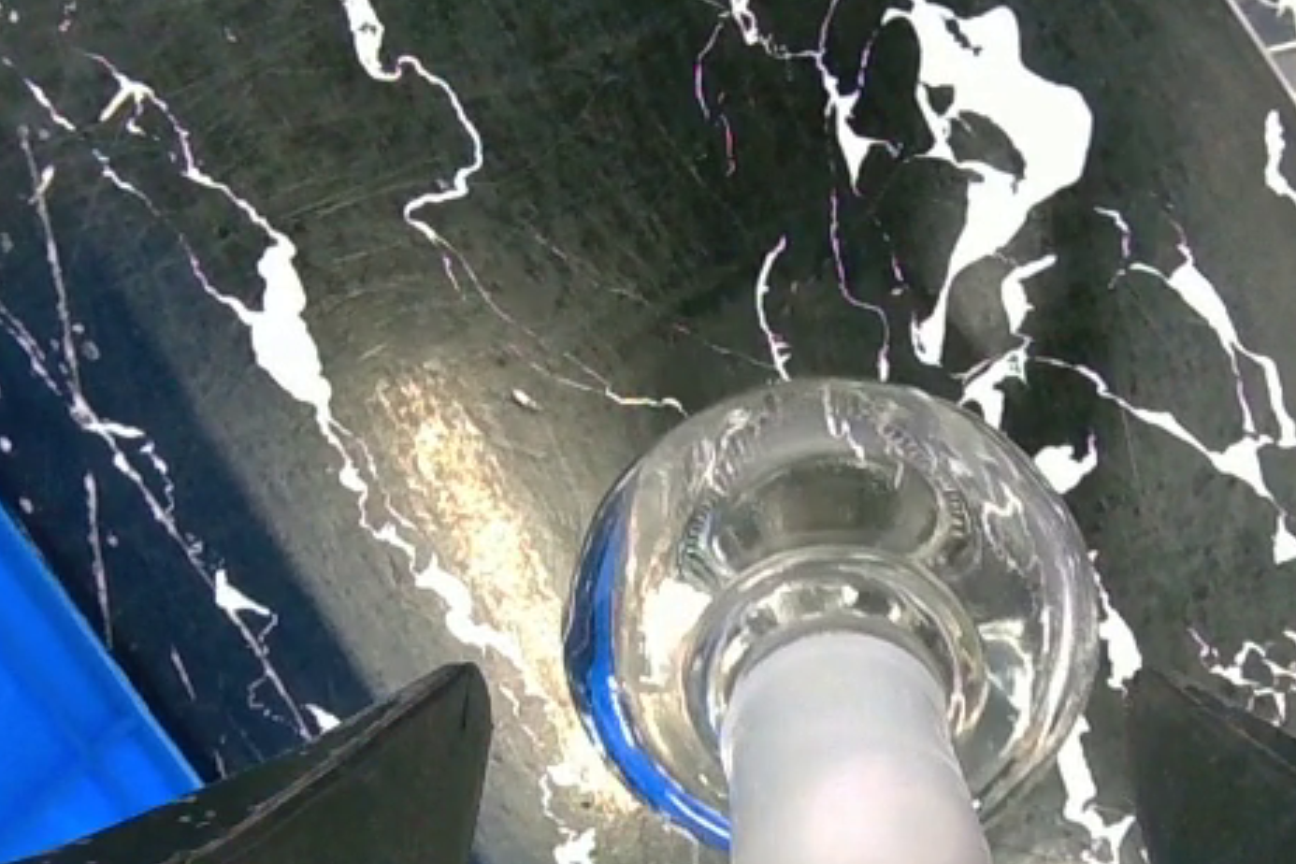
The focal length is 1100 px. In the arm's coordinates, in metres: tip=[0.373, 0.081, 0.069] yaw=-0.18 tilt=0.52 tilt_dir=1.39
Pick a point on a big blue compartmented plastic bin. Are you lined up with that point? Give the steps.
Big blue compartmented plastic bin: pixel (35, 747)
Spot straight below the gripper: (803, 690)
Gap right in the picture ≈ -0.131 m
Gap up in the picture ≈ -0.025 m
Picture right, in the arm's axes = (cos(yaw), sin(yaw)) = (cos(-0.18), sin(-0.18)) = (0.984, -0.179)
Picture up, in the arm's axes = (-sin(yaw), cos(yaw)) = (0.179, 0.984)
Move = gap right · picture right + gap up · picture up = -0.131 · (0.984, -0.179) + (-0.025) · (0.179, 0.984) = (-0.133, -0.001) m
Target = tip + move = (0.373, 0.081) + (-0.133, -0.001) = (0.240, 0.080) m
Distance to move = √((-0.133)² + (-0.001)²) = 0.133 m
Lined up (within 0.02 m)? 0.133 ≥ 0.02, so no
